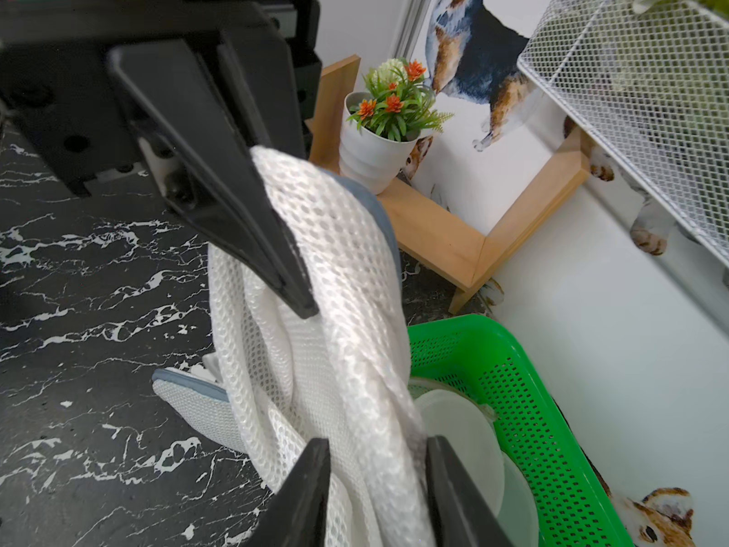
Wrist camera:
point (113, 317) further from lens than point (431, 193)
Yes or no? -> no
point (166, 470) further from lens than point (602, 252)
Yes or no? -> no
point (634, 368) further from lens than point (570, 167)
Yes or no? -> yes
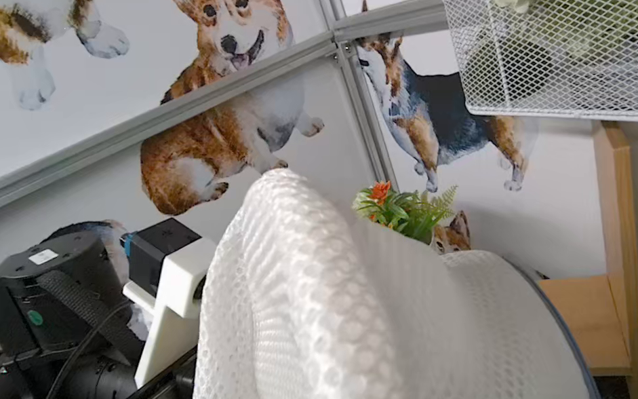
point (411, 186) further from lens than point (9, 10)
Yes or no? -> yes
